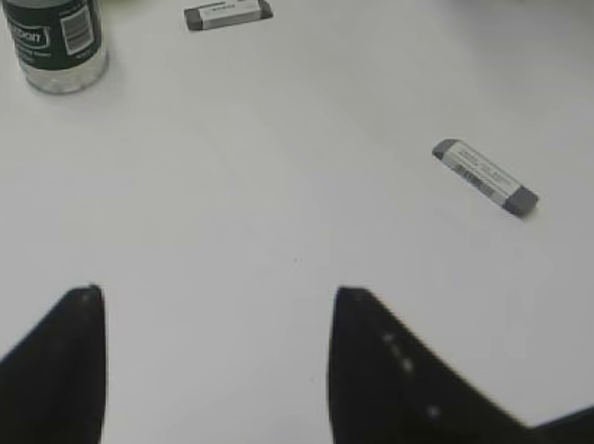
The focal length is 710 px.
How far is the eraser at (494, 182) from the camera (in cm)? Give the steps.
True size ≈ 6.6 cm
Edges: (439, 142), (533, 211)
Apparent size = sqrt((533 - 439)^2 + (211 - 142)^2) = 117 px
Depth = focal length * true size / apparent size = 710 * 6.6 / 117 = 40.1 cm
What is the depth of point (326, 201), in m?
0.428
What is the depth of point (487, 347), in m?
0.371
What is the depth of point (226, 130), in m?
0.462
